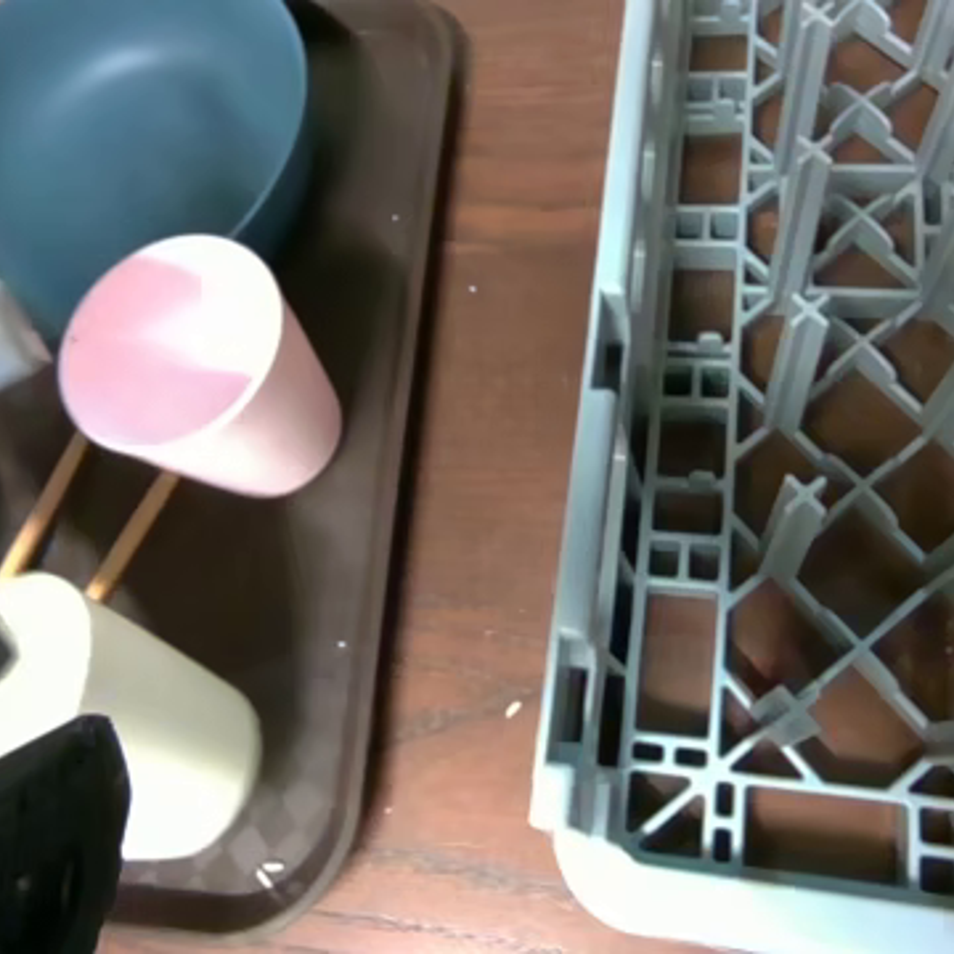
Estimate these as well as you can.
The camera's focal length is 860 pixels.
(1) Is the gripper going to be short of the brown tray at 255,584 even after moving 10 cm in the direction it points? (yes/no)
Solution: yes
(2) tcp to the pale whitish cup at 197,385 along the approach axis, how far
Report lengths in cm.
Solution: approximately 22.1 cm
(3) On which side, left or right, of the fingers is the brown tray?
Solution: left
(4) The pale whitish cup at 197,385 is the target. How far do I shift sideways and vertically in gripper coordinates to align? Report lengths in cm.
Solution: left 12.2 cm, then down 2.8 cm
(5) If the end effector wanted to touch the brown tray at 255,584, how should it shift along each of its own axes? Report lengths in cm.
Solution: left 10.8 cm, then down 10.6 cm, then forward 21.1 cm
